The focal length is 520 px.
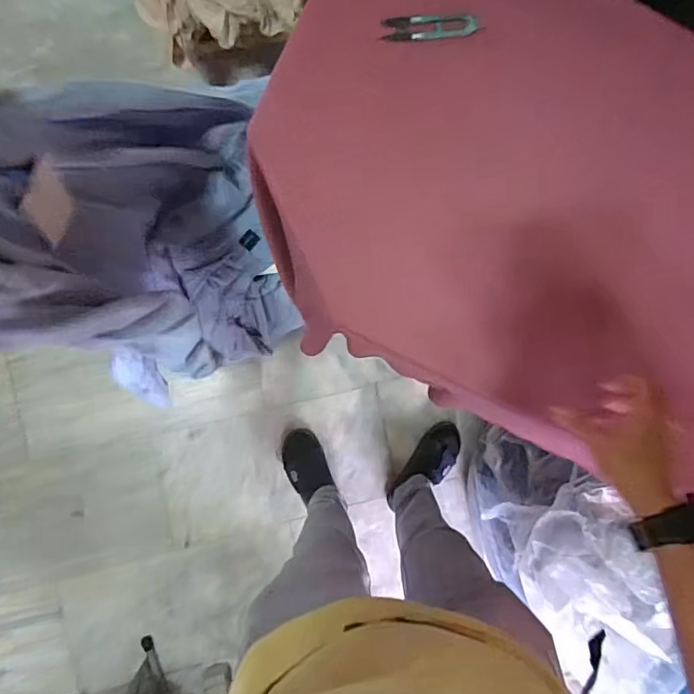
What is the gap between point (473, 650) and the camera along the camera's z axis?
0.42m

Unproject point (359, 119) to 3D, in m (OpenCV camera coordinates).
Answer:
(0.014, -0.253, 0.576)

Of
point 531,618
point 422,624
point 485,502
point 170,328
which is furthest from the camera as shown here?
point 485,502

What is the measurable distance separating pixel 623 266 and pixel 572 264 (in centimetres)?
6.7

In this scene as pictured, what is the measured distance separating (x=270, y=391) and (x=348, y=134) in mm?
882

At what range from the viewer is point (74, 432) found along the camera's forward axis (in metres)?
1.32

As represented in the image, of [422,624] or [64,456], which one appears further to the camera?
[64,456]

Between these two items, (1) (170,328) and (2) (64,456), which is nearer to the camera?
(1) (170,328)

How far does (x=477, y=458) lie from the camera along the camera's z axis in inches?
51.48

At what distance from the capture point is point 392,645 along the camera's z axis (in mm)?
420

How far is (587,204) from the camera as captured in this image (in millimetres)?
581

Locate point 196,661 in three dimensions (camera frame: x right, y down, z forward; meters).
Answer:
(-0.383, 0.801, 1.345)

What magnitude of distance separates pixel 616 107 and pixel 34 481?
144.5 cm

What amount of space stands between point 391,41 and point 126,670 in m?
1.49

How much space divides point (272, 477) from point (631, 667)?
847mm

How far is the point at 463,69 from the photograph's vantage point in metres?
0.56

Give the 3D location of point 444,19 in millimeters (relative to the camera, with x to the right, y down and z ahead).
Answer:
(103, -346, 543)

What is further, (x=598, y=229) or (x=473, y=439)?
(x=473, y=439)

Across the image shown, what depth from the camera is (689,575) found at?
39.4cm

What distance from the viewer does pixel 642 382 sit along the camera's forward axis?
1.573ft

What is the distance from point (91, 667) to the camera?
4.387 ft

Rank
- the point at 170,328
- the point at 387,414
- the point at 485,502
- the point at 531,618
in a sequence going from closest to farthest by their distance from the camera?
the point at 170,328, the point at 531,618, the point at 485,502, the point at 387,414

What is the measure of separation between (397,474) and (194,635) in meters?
0.66
